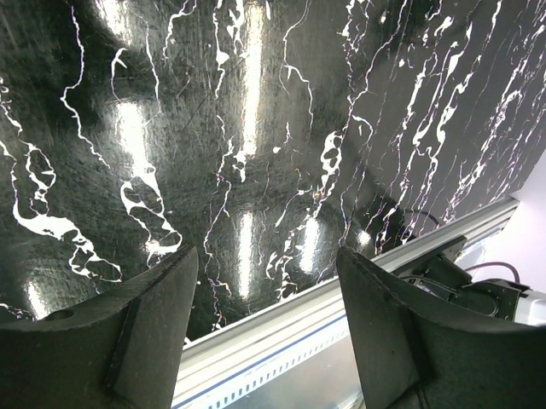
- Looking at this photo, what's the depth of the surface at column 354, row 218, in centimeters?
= 37.7
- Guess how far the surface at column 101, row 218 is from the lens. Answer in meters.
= 0.209
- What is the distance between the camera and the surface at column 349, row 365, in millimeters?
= 657
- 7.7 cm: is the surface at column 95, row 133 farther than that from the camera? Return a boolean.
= true
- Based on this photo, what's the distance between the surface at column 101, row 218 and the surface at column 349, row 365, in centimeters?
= 60.3
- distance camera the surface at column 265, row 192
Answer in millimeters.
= 277
